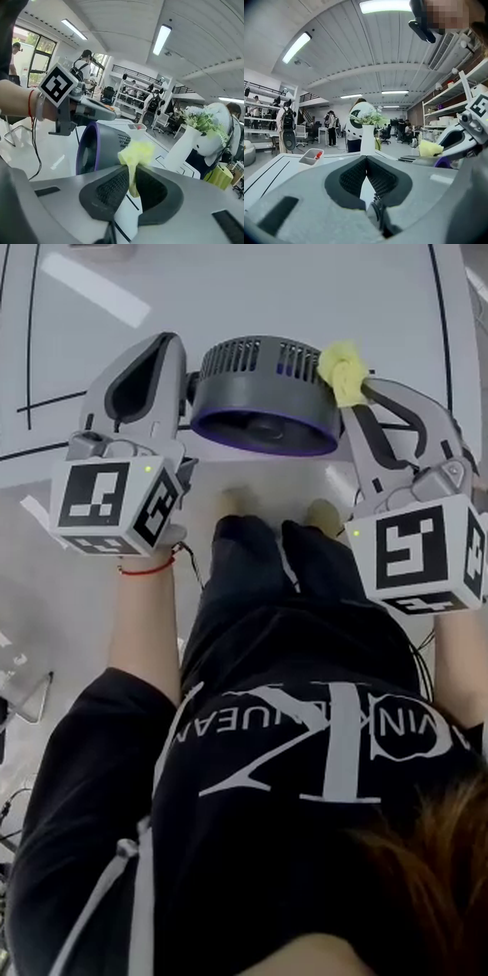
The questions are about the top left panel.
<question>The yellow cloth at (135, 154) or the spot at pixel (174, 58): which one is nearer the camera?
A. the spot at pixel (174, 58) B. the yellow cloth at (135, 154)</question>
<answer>B.</answer>
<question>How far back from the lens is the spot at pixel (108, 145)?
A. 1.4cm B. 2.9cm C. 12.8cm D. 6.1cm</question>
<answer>C.</answer>
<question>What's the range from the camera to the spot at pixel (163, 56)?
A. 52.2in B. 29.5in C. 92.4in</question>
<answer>C.</answer>
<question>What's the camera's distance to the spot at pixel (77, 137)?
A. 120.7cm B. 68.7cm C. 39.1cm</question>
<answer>C.</answer>
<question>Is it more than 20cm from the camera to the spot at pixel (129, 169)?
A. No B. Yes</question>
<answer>A.</answer>
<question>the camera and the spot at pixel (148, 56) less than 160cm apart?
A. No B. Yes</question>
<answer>A.</answer>
